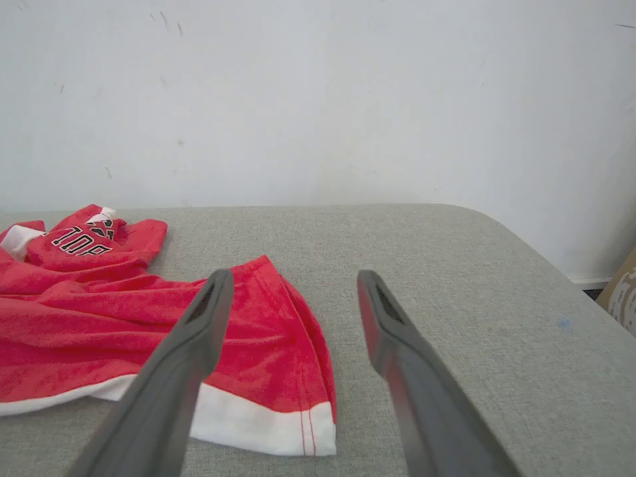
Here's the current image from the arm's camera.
I'd like the distance from the camera to the shorts near (40, 325). I need it in millimetres.
The shorts near (40, 325) sits about 177 mm away.
I'd like the distance from the camera to the surface at (424, 377). I need it in millimetres.
The surface at (424, 377) sits about 70 mm away.
I'd like the distance from the camera to the surface at (537, 132). I need it in millimetres.
The surface at (537, 132) sits about 546 mm away.
I'd like the distance from the camera to the surface at (273, 63). I need it in millimetres.
The surface at (273, 63) sits about 461 mm away.
I'd like the distance from the camera to the surface at (8, 420). I need it in millimetres.
The surface at (8, 420) sits about 153 mm away.
I'd like the distance from the camera to the surface at (460, 268). I need it in millimetres.
The surface at (460, 268) sits about 314 mm away.
